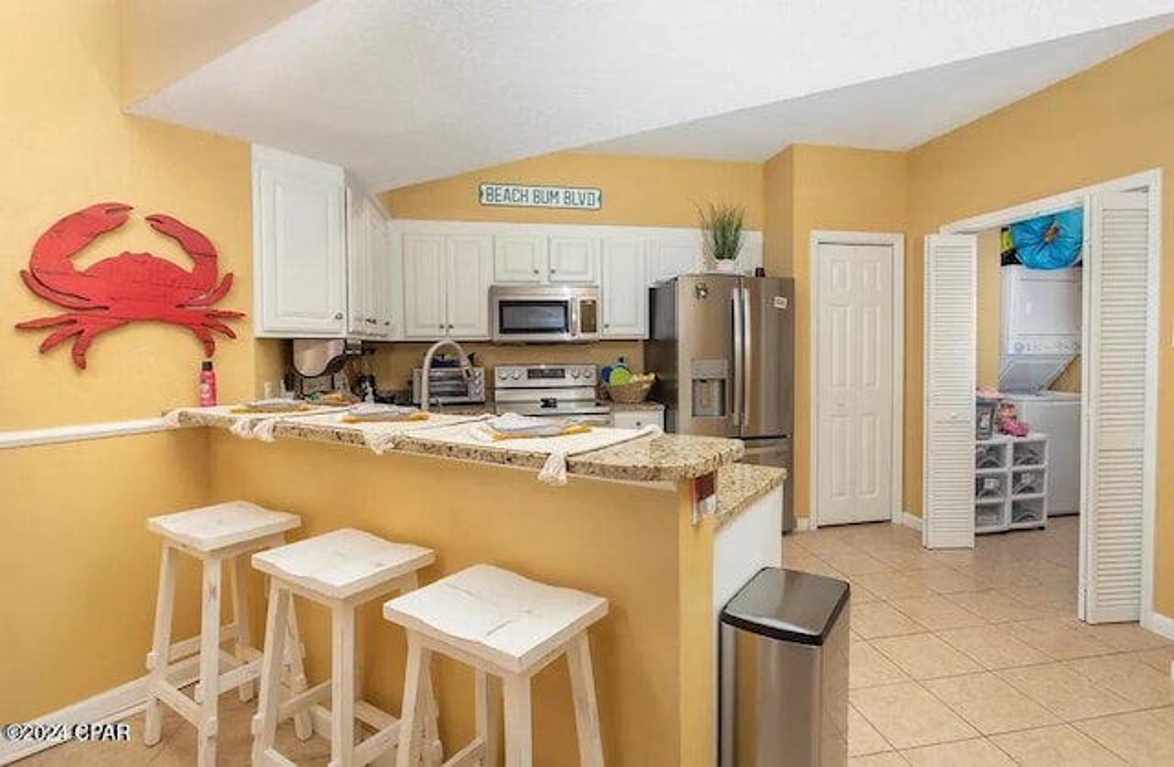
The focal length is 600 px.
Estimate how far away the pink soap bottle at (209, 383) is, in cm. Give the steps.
Opposite edges: (208, 359), (208, 406)
Real size ≈ 19.4 cm
Size in pixels = 406 - 359 = 47 px
Distance = focal length · real size / size in pixels = 600 · 19.4 / 47 = 247.7 cm
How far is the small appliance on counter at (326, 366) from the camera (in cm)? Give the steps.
Opposite edges: (290, 355), (362, 355)
Real size ≈ 34.8 cm
Size in pixels = 362 - 290 = 72 px
Distance = focal length · real size / size in pixels = 600 · 34.8 / 72 = 290.0 cm
